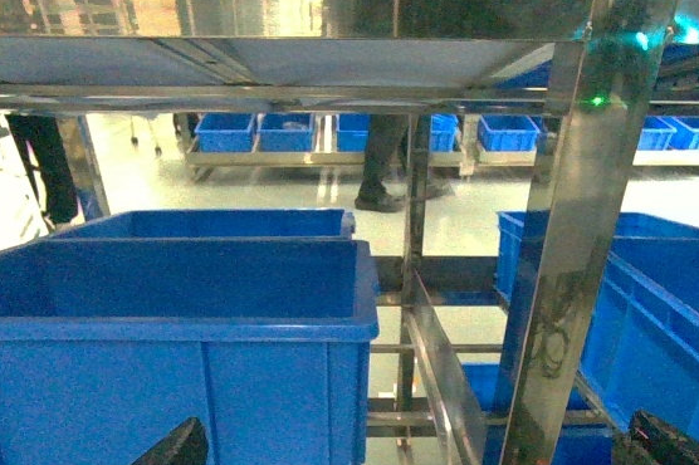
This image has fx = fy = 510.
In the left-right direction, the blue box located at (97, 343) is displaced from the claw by 0.23 m to the left.
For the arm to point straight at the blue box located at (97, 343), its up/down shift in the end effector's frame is 0.16 m down.
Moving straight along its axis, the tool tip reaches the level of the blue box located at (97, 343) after 0.26 m.
